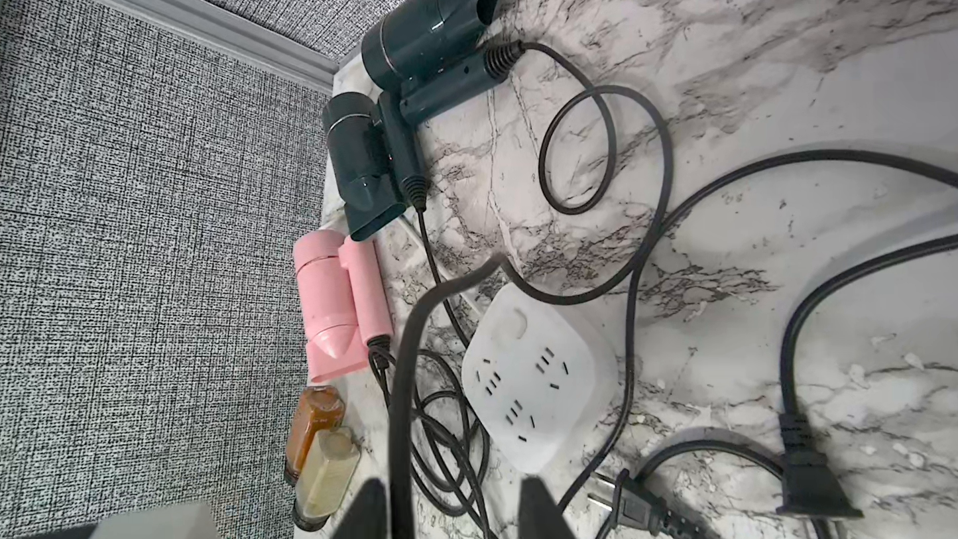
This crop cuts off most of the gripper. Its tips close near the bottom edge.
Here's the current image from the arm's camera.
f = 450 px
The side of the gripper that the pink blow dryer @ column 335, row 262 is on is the left.
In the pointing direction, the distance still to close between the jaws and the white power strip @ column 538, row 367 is 16.8 centimetres.
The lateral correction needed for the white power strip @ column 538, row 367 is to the right.
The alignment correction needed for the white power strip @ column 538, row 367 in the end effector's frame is 5.4 centimetres right and 10.4 centimetres down.
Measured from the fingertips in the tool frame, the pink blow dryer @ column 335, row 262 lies 14.0 centimetres left, 14.7 centimetres down and 39.0 centimetres forward.
